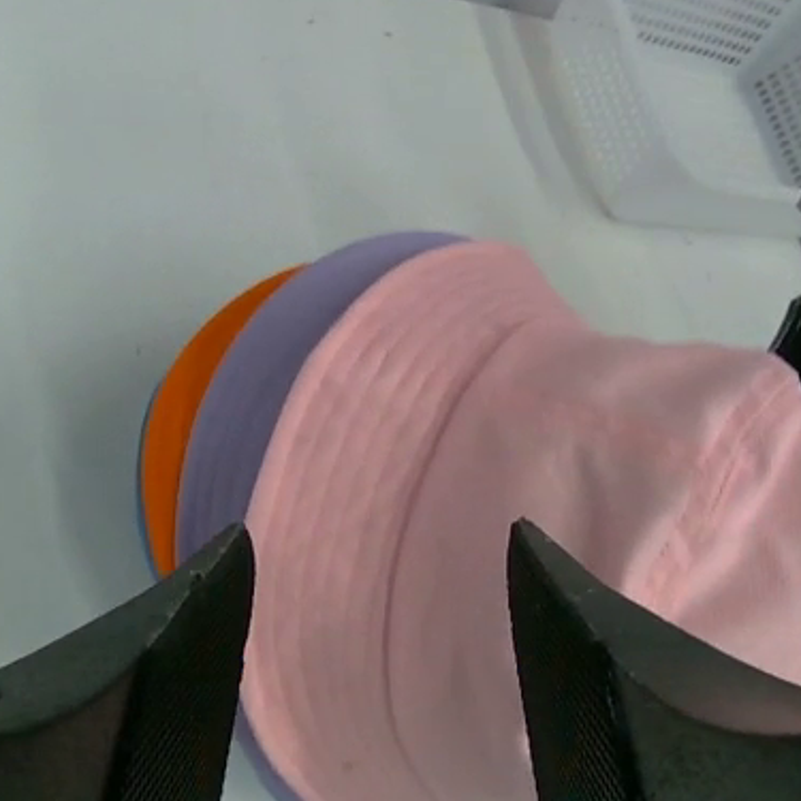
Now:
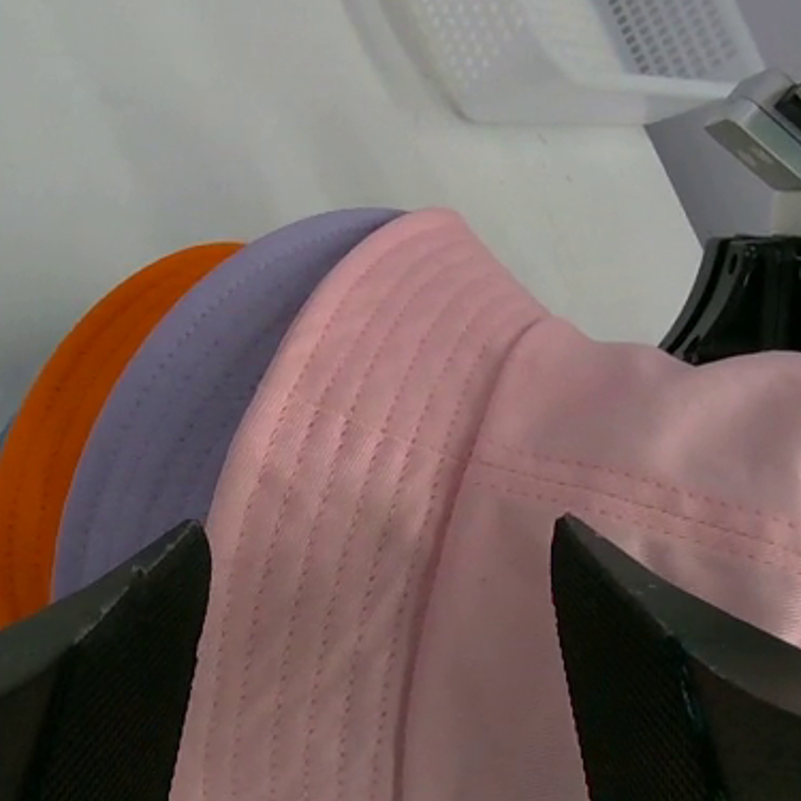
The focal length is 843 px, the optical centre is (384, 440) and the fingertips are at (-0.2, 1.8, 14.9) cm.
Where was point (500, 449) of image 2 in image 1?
[490, 383]
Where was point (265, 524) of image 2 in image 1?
[319, 414]
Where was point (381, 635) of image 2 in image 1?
[389, 500]
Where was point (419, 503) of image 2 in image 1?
[428, 412]
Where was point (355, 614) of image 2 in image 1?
[373, 482]
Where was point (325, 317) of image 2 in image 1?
[383, 295]
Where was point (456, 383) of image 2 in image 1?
[471, 342]
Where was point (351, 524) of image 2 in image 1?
[379, 415]
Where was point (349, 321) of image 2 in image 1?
[401, 299]
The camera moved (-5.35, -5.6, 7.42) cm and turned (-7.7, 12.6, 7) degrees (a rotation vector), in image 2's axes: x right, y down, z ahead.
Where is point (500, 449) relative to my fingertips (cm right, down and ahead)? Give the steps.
Match in image 1: (490, 383)
Lens distortion: small
Without the rotation = (490, 383) rotated by (7.7, -12.6, -7) degrees = (289, 266)
Parallax in x = 289 − 500 = -211 px
Pixels from centre = 289 − 384 = -95 px
Depth = (focal length × move right − pixels from centre × move ahead) ÷ parallax = (843 × (-5.35) − (-95) × 7.42) ÷ (-211) = (-4510.05 − (-704.9)) ÷ (-211) = -3805.15 ÷ (-211) = 18.0 cm
Right of the camera = (x − centre x) × depth ÷ focal length = (500 − 384) × 18.0 ÷ 843 = 2.5 cm
Down from the camera = (y − centre y) × depth ÷ focal length = (449 − 440) × 18.0 ÷ 843 = 0.2 cm
Offset = (right, down, depth) − fingertips = (2.5, 0.2, 18.0) − (-0.2, 1.8, 14.9) = (2.7, -1.6, 3.1) cm
Between the fingers? no
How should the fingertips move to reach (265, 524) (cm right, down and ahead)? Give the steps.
Match in image 1: (319, 414)
Lens distortion: small
Without the rotation = (319, 414) rotated by (7.7, -12.6, -7) degrees = (114, 316)
Parallax in y = 316 − 524 = -208 px
Pixels from centre = 316 − 440 = -124 px
Depth = (focal length × move down − pixels from centre × move ahead) ÷ parallax = (843 × (-5.6) − (-124) × 7.42) ÷ (-208) = (-4720.8 − (-920.08)) ÷ (-208) = -3800.72 ÷ (-208) = 18.3 cm
Right of the camera = (x − centre x) × depth ÷ focal length = (265 − 384) × 18.3 ÷ 843 = -2.6 cm
Down from the camera = (y − centre y) × depth ÷ focal length = (524 − 440) × 18.3 ÷ 843 = 1.8 cm
Offset = (right, down, depth) − fingertips = (-2.6, 1.8, 18.3) − (-0.2, 1.8, 14.9) = (-2.4, 0.0, 3.4) cm
Between the fingers? no
